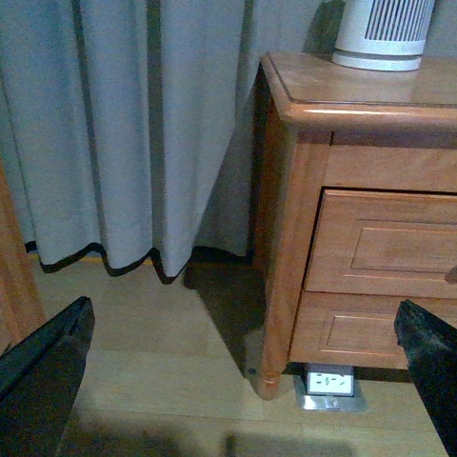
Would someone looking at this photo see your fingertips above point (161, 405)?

Yes.

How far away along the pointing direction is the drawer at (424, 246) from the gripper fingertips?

About 12.0 in.

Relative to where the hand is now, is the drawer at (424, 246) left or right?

Right.

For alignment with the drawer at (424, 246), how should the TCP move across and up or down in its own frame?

Right 9.8 in, down 6.6 in.

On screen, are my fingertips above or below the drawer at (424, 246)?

Below.

